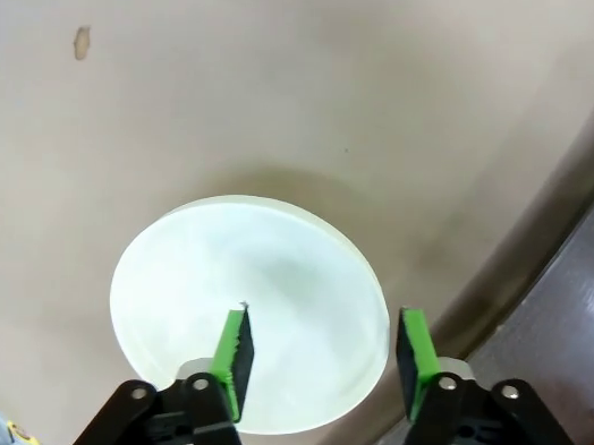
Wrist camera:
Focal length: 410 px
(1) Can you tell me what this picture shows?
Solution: A robot gripper's two jaws are over a round, pale dish-like object on a plain surface, with a dark shiny area at the lower right.
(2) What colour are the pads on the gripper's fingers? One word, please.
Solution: Green
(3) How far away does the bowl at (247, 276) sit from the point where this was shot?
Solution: 0.175 m.
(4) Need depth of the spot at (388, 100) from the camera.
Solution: 0.169 m.
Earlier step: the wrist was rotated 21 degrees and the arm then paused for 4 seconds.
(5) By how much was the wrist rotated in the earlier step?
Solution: 21 degrees
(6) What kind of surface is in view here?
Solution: It is a plain, smooth beige surface with a small brownish mark on it.
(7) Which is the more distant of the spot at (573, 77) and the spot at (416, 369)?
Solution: The spot at (573, 77).
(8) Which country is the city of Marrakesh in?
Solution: Morocco
